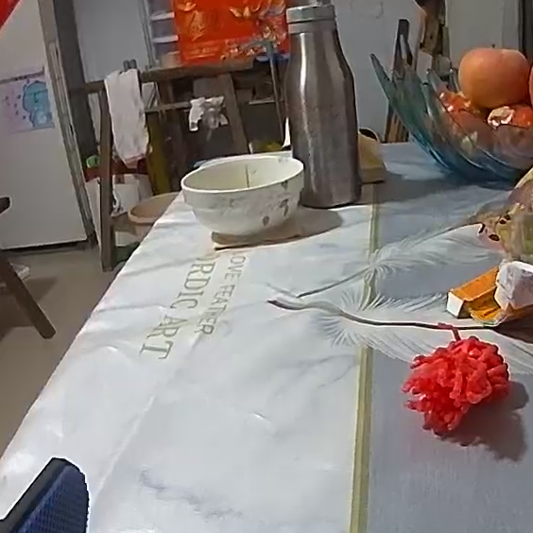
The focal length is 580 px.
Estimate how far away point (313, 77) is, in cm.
53.5
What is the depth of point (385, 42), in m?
2.303
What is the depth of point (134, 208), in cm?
200.7
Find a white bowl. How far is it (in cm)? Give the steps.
Location: (248, 194)
Edges: (187, 203), (301, 189)
Span in the image = √((301 − 187)² + (203 − 189)²) = 115 px
Real span ≈ 10.0 cm
Depth = focal length × real span ÷ span in the image = 580 × 10.0 ÷ 115 = 50.4 cm
